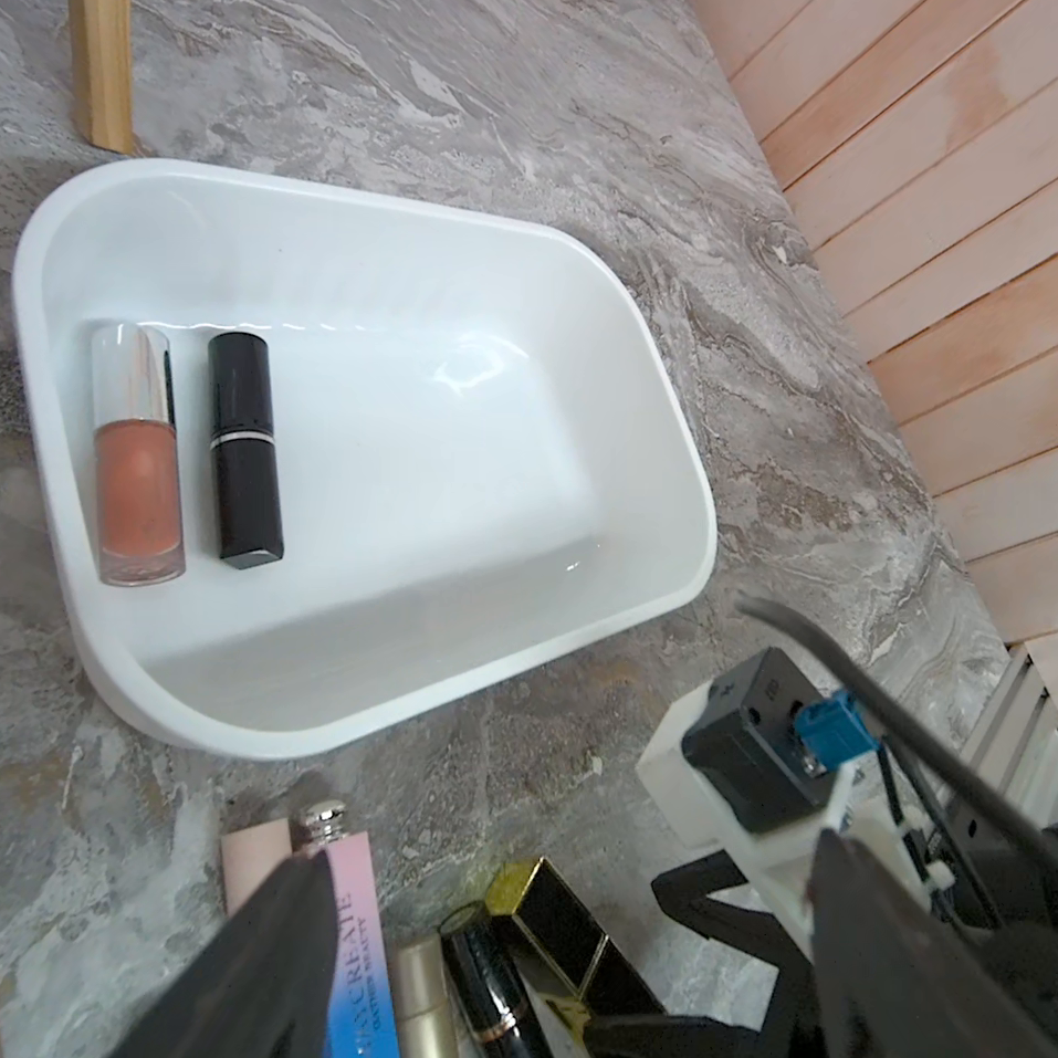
<question>Edge to edge, how wide is the storage box @ column 447, row 463? I need it in millimeters.</question>
<answer>162</answer>
<question>Do you think the storage box @ column 447, row 463 or the black lipstick @ column 241, row 454 is closer to the camera?</question>
<answer>black lipstick</answer>
<question>At what distance from the camera does the peach gloss tube @ column 136, row 463 appear? I need it in millimeters.</question>
<answer>216</answer>
